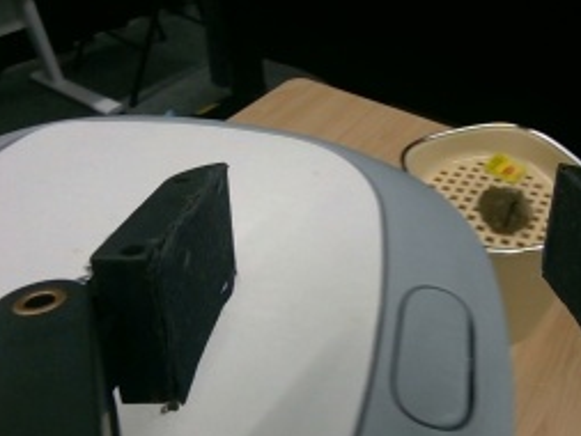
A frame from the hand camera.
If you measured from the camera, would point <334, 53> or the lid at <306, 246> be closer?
Pretty sure it's the lid at <306, 246>.

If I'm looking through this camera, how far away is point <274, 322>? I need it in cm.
About 13.6 cm.

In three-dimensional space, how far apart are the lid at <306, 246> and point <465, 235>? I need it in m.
It comes to 0.053 m.

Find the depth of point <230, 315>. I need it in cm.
Point <230, 315> sits about 13.9 cm away.

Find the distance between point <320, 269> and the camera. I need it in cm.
That's 14.7 cm.

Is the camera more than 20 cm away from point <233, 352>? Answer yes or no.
No

